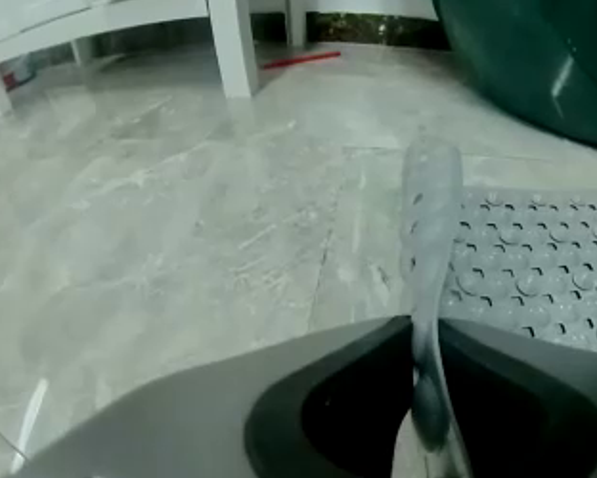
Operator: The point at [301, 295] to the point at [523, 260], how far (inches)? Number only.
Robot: 7.3
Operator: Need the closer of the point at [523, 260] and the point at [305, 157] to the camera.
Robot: point at [523, 260]
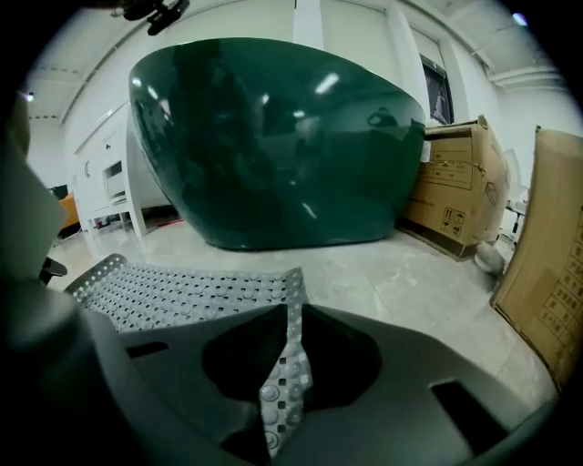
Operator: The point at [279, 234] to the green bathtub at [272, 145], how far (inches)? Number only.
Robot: 8.8
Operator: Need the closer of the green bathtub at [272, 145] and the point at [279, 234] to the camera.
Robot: green bathtub at [272, 145]
